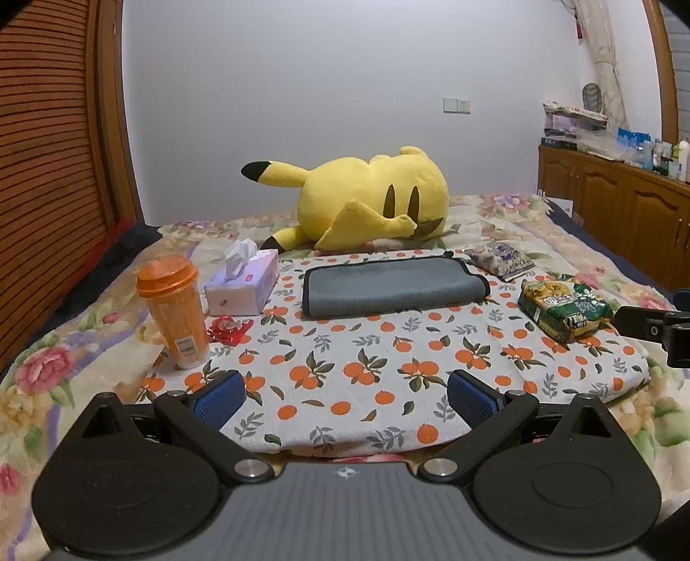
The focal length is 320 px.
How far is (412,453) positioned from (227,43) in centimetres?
204.4

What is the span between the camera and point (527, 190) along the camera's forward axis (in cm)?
181.8

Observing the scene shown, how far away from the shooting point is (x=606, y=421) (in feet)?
0.220

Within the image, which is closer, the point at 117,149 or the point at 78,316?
the point at 78,316

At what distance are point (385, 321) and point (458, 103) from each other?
171.1 cm

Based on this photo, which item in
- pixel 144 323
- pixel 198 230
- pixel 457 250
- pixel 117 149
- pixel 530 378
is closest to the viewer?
pixel 530 378

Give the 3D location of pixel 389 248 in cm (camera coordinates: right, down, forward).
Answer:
(10.1, -12.5, 78.7)

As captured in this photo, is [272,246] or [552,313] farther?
[272,246]

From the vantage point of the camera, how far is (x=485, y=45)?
1.355 meters

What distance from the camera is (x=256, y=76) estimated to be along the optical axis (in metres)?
1.424

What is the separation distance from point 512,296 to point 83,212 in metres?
1.069

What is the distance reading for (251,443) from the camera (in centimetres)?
28.7

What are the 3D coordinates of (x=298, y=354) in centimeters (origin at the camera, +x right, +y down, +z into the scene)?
(-6.5, 7.3, 41.2)

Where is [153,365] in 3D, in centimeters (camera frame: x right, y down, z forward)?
(-27.9, 9.5, 39.1)

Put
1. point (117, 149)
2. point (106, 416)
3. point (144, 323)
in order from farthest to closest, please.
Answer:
point (117, 149), point (144, 323), point (106, 416)

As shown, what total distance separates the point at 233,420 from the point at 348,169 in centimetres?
64.1

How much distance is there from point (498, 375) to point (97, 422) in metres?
0.384

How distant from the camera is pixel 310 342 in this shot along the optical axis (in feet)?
1.430

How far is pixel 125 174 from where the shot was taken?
4.870 ft

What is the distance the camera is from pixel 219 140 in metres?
1.588

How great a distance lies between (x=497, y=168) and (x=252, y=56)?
1621mm

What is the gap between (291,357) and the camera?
1.339 feet
